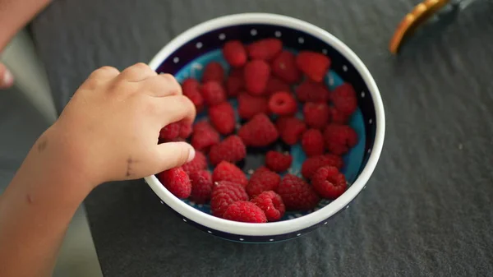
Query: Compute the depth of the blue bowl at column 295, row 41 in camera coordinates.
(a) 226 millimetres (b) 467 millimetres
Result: (b) 467 millimetres
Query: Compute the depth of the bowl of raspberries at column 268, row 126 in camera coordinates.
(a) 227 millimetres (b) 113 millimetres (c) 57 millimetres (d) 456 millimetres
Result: (d) 456 millimetres
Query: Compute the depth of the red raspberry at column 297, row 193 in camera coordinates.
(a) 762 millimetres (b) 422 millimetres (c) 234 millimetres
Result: (b) 422 millimetres
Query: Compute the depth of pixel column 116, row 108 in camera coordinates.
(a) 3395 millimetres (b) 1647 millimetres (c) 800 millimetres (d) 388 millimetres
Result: (d) 388 millimetres
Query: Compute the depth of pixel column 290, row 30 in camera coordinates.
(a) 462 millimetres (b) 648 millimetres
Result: (a) 462 millimetres
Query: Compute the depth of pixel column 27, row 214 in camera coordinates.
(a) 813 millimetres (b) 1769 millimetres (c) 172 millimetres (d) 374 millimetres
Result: (d) 374 millimetres
